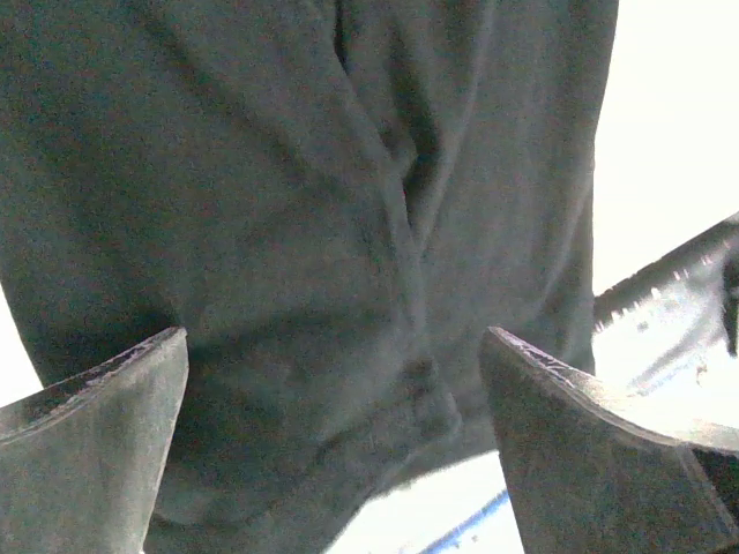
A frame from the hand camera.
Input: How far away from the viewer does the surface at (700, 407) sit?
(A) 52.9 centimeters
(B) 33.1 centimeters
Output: B
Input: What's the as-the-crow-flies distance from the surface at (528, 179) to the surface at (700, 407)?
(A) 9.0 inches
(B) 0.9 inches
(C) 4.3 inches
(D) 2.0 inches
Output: A
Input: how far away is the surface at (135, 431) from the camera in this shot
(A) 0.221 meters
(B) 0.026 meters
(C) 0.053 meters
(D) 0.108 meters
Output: D
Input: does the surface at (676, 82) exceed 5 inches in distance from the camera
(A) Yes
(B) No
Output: A
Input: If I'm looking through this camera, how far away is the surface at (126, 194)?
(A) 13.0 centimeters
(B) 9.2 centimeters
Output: A
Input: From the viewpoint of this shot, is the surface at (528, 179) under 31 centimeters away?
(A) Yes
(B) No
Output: A
